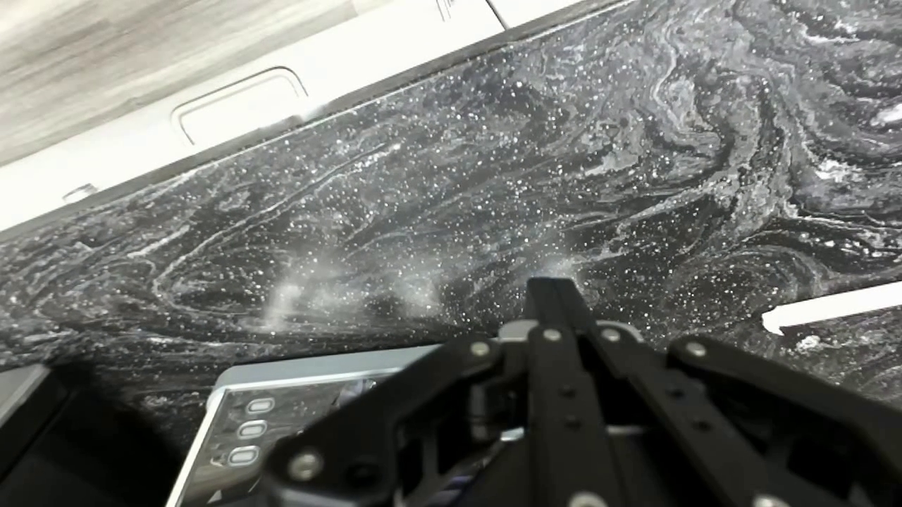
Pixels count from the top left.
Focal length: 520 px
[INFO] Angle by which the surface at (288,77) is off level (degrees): 1
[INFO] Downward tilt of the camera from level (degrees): 59
